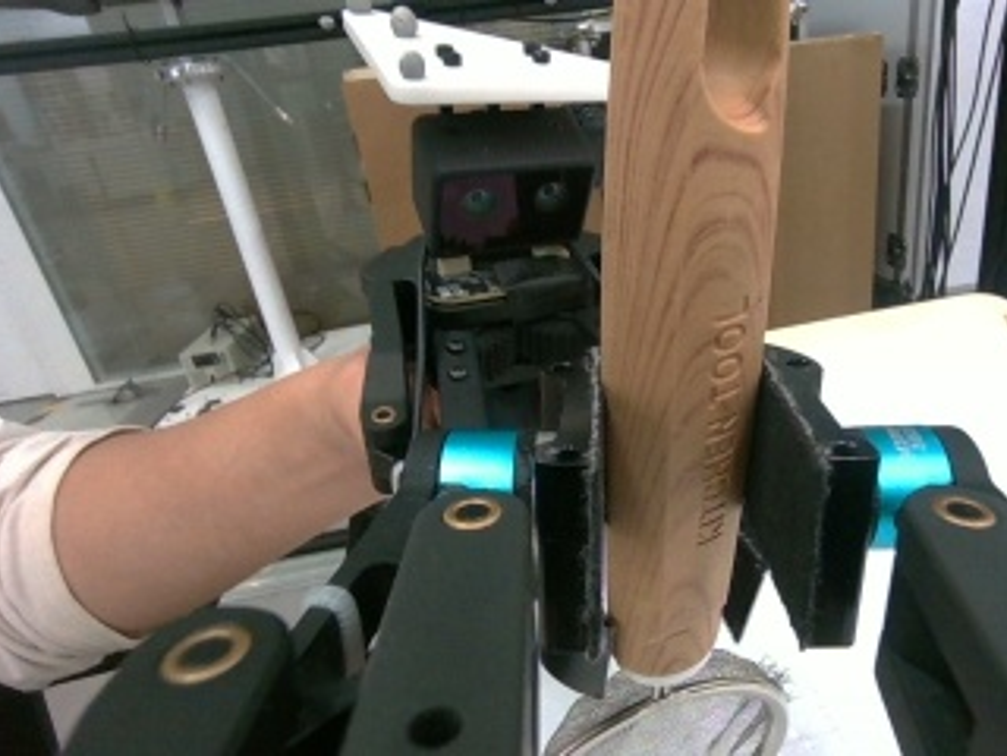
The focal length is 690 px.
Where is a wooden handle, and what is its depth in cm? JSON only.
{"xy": [700, 48], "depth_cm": 7.4}
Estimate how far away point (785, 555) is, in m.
0.09
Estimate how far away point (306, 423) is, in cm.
28.5
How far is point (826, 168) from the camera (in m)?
1.91
